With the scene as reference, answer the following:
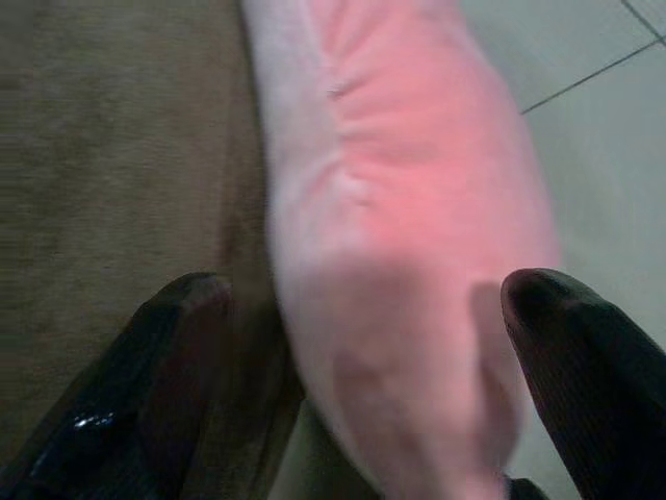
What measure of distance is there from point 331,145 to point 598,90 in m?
0.479

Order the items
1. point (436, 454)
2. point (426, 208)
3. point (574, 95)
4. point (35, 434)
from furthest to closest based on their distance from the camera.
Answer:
point (574, 95) > point (426, 208) > point (436, 454) > point (35, 434)

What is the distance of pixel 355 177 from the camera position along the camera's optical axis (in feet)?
0.434

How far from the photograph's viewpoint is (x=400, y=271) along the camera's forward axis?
0.118 m

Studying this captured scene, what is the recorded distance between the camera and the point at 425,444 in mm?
102

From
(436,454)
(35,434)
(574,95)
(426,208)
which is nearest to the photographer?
(35,434)

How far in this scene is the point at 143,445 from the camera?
61mm

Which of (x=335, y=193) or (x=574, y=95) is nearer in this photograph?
(x=335, y=193)

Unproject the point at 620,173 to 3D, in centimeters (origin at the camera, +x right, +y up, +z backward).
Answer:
(30.6, 8.1, -45.3)

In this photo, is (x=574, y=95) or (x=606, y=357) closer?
(x=606, y=357)

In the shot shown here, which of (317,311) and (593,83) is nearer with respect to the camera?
(317,311)

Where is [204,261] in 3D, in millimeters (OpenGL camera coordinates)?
(-45, -4, -146)

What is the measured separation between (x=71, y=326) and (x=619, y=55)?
602 millimetres

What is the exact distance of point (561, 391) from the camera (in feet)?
0.261

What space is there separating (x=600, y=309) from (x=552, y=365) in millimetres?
14

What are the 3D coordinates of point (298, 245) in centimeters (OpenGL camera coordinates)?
(-1.1, 0.1, -13.3)

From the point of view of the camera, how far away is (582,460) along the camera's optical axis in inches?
2.95

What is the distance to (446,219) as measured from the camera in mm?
129

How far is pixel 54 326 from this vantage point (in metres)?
0.106

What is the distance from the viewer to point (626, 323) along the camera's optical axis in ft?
0.241

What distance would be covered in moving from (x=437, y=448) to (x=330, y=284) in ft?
0.162

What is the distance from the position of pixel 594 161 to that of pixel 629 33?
0.170 m

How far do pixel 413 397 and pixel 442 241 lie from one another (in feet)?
0.150
